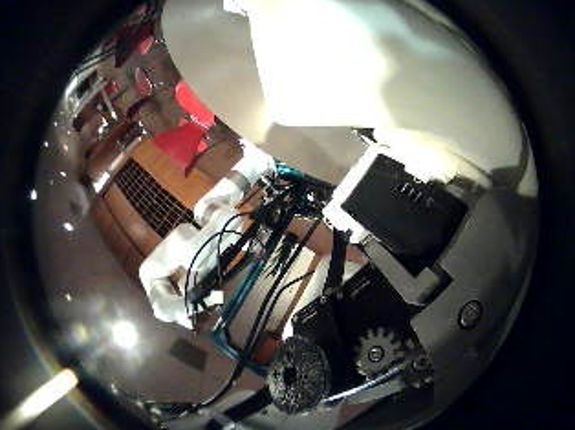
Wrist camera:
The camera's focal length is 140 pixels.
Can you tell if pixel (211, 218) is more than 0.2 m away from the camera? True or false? true
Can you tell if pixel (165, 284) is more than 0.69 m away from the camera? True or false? false
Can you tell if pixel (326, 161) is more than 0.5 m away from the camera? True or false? false
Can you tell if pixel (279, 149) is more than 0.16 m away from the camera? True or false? true
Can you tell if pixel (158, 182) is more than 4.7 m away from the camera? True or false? false
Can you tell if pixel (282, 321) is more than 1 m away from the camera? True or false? true
